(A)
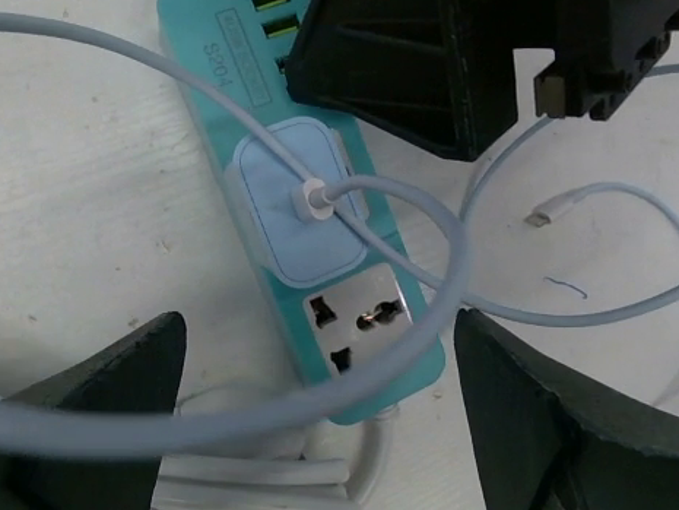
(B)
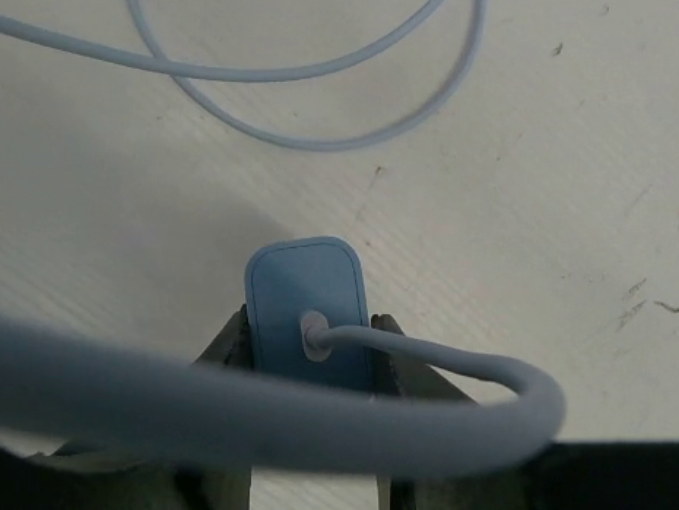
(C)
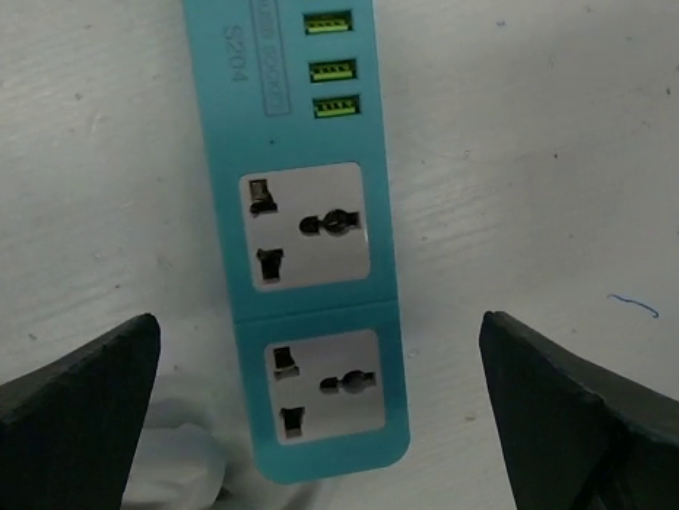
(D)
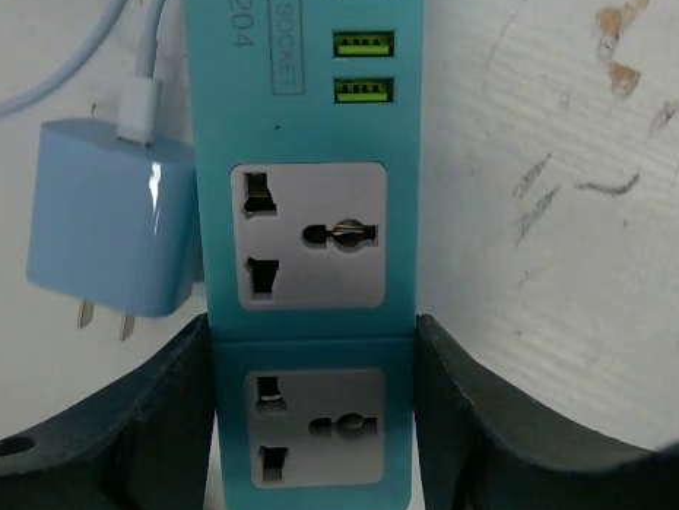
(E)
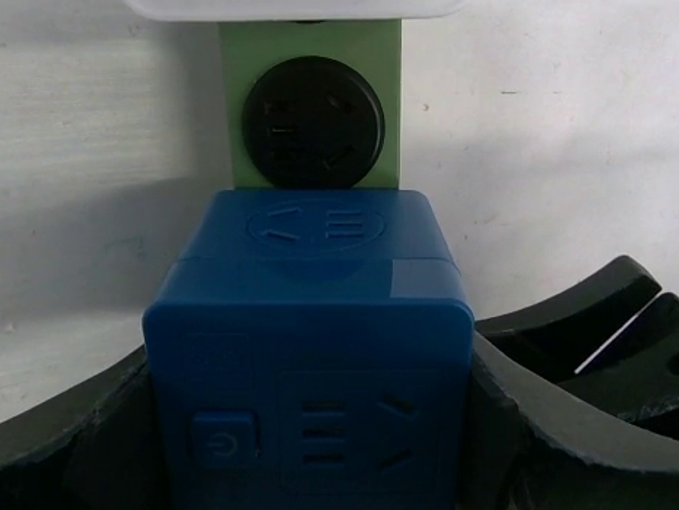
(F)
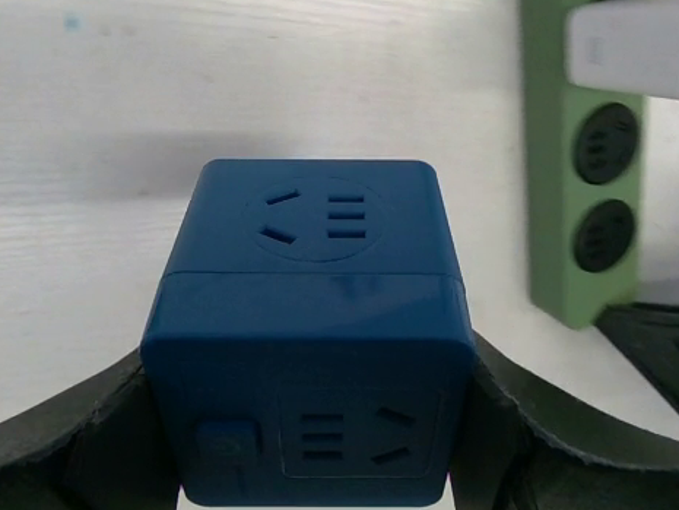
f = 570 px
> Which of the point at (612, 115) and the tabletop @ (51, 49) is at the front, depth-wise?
tabletop @ (51, 49)
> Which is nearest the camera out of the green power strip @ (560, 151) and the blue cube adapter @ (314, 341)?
blue cube adapter
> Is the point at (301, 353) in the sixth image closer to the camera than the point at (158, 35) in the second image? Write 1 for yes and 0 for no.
1
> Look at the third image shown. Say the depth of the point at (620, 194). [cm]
19.9
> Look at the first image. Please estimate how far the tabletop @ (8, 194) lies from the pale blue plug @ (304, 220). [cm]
10.3
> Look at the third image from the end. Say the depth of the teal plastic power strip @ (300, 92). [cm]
11.2
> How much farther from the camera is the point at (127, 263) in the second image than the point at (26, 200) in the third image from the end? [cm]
2.9
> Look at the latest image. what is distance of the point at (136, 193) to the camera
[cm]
21.9
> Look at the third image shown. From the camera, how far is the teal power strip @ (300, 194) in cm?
15.5
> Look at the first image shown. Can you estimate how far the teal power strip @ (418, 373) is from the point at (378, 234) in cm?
5.2
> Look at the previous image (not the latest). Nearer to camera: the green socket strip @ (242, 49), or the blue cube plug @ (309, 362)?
blue cube plug
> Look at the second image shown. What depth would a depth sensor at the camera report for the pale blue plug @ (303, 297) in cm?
12.9
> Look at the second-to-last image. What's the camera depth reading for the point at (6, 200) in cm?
14.9
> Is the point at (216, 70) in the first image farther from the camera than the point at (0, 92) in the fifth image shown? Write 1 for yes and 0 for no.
1
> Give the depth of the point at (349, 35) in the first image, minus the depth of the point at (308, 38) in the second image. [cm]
-6.0
